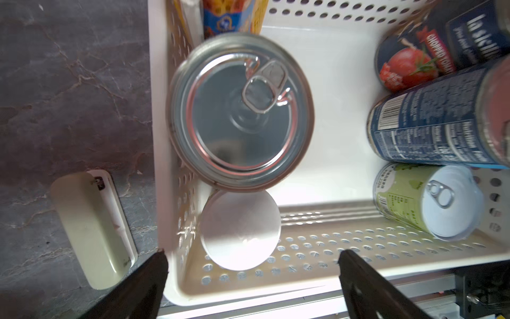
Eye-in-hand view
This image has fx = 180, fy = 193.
finger alignment to the tall steel-topped can = 0.7 centimetres left, 6.3 centimetres up
fingertips to the tall steel-topped can along approach axis = 4.7 centimetres
camera depth of the white-lidded tin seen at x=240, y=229 = 14.3 centimetres
remaining fingertip advance to the beige oblong case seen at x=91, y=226 = 5.5 centimetres
the white-lidded tin offset left or right of the jaws = 1.0 centimetres left
